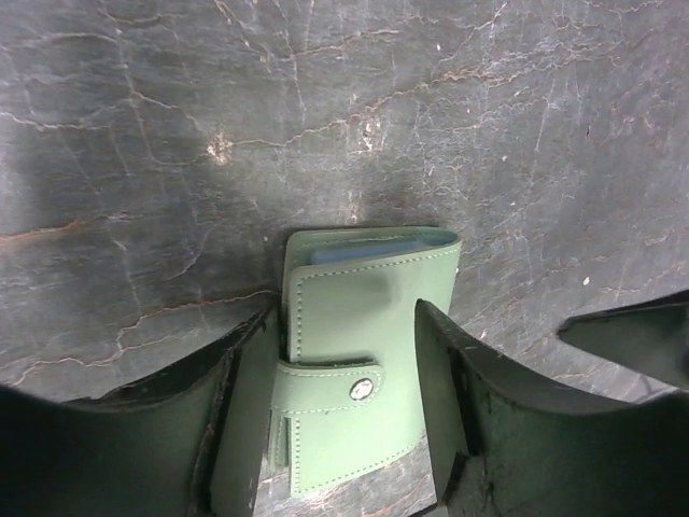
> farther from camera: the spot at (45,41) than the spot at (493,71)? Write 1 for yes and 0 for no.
0
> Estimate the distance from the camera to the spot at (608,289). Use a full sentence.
The spot at (608,289) has a depth from the camera of 11.9 inches.
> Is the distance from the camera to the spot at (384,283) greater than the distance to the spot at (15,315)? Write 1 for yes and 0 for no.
1
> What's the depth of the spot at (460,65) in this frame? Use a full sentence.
The spot at (460,65) has a depth from the camera of 6.3 inches.
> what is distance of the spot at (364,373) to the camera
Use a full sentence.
From the viewpoint of this photo, the spot at (364,373) is 6.2 inches away.
